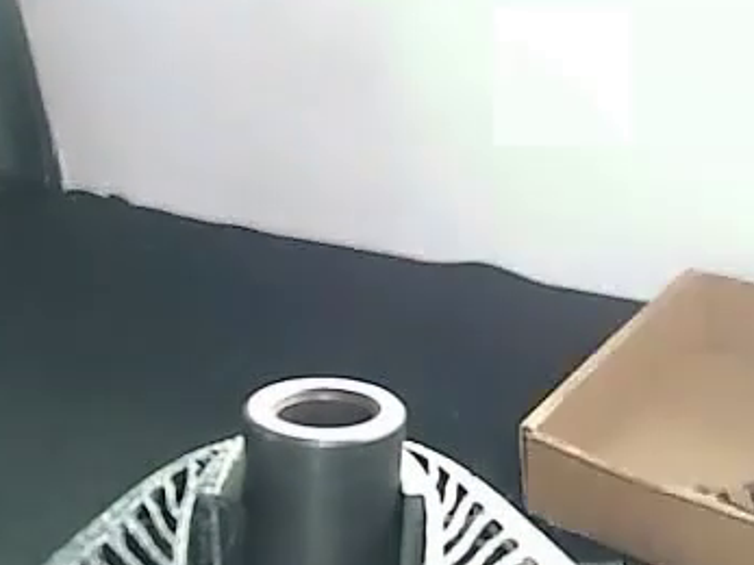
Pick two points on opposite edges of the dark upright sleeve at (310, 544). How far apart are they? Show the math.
True size: about 2.0 cm
Edges: (241, 543), (399, 547)
Size in the image = sqrt((399 - 241)^2 + (547 - 543)^2) = 158 px
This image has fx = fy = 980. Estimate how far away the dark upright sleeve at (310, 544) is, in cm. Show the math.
Distance from the camera = focal length * true size / size in the image = 980 * 2.0 / 158 = 12.4 cm
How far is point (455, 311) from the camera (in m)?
0.533
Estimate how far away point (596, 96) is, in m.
0.485
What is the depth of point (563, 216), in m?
0.526
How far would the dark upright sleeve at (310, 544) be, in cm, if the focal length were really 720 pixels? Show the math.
Distance from the camera = focal length * true size / size in the image = 720 * 2.0 / 158 = 9.1 cm
